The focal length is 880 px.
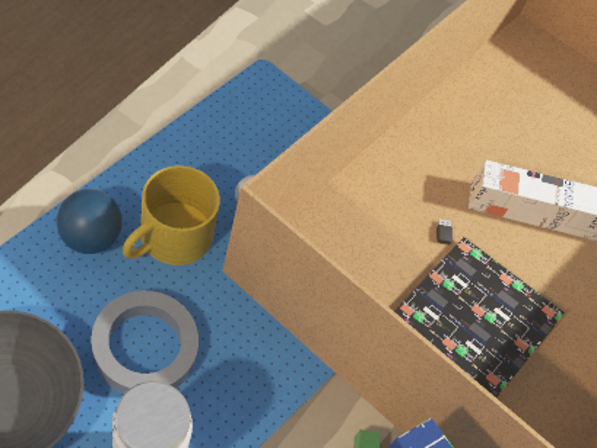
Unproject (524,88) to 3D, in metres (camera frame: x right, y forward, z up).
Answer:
(0.292, 1.202, 0.178)

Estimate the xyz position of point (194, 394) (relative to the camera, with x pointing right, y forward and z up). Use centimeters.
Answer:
(-10.7, 90.4, -17.6)

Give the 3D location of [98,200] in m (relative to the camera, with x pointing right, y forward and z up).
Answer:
(-0.212, 0.921, 0.025)

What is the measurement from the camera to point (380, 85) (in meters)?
0.967

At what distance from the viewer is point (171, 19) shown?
8.010 ft

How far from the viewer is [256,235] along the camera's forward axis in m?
0.880

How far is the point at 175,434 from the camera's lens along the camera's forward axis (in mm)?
729

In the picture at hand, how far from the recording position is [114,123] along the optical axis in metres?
1.065

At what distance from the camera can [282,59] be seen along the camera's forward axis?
1.165 m

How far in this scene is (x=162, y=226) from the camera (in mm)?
913

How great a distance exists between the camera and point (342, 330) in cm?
87.9

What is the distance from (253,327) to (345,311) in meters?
0.142

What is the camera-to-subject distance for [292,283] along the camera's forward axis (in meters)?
0.890
